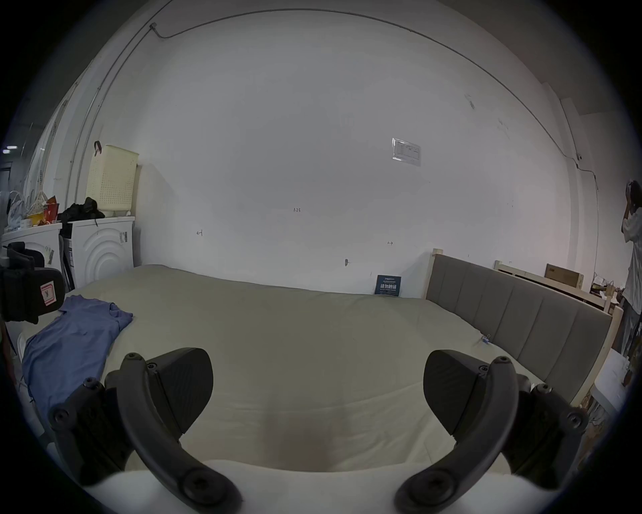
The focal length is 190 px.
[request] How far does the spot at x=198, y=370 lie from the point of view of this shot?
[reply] About 6.7 cm from the camera.
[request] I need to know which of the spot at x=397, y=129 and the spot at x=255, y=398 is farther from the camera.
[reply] The spot at x=397, y=129 lies farther out.
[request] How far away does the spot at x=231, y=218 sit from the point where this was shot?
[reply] Approximately 108.0 cm.
